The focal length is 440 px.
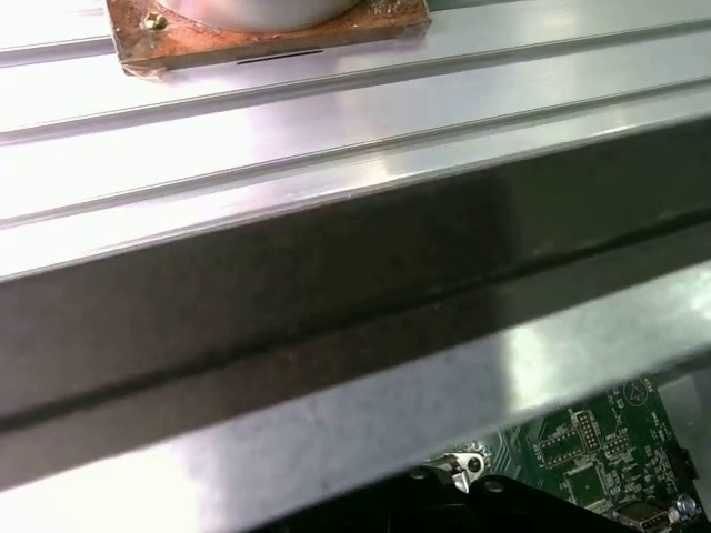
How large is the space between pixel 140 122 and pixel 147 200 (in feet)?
0.121

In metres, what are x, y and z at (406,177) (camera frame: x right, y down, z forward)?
(0.026, -0.047, 0.222)

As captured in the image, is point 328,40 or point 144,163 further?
point 328,40

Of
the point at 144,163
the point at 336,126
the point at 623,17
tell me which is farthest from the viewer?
the point at 623,17

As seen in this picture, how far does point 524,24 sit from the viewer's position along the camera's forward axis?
0.252 meters

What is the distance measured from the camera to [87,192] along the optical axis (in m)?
0.192

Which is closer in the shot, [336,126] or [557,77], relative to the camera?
[336,126]

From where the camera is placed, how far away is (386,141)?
0.223 metres

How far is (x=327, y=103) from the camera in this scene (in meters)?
0.221

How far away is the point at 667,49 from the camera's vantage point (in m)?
0.266

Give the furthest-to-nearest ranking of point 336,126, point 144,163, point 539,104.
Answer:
point 539,104
point 336,126
point 144,163

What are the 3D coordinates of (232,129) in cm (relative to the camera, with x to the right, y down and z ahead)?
(-5.8, -6.8, 21.0)

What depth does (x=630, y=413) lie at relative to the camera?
0.195m

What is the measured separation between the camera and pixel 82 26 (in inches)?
8.14

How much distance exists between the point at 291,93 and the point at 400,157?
0.063 m

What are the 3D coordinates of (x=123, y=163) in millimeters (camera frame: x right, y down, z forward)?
(-104, -48, 198)

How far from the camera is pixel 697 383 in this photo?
220mm

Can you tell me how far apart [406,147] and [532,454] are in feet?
0.509

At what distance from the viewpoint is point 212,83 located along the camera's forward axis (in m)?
0.212

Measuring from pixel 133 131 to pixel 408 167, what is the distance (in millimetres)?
131

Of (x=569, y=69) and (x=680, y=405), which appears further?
(x=569, y=69)

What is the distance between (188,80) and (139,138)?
0.122 ft

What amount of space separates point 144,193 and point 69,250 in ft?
0.131
